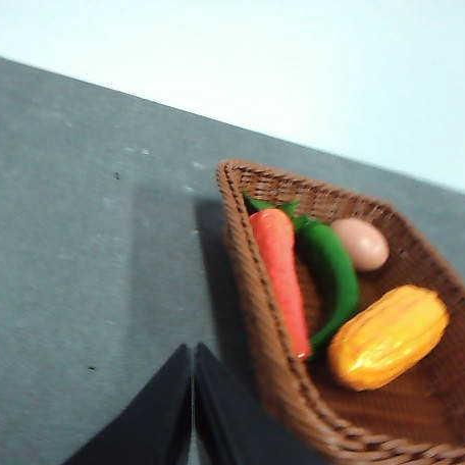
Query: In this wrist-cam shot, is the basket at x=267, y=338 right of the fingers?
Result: yes
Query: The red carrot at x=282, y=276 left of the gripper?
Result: no
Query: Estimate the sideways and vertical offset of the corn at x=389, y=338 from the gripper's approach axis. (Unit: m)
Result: right by 0.119 m / down by 0.083 m
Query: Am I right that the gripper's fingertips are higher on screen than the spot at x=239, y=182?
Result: no
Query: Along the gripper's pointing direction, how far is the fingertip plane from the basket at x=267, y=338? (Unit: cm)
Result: 10.2 cm
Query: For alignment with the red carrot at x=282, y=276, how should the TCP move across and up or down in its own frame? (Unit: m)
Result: right by 0.063 m / down by 0.067 m
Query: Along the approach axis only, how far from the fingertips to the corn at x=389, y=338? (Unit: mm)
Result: 143 mm
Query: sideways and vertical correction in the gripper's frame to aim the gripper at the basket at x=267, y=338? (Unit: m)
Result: right by 0.037 m / down by 0.057 m
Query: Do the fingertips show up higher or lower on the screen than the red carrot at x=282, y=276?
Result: lower
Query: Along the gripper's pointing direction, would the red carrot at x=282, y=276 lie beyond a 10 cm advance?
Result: yes
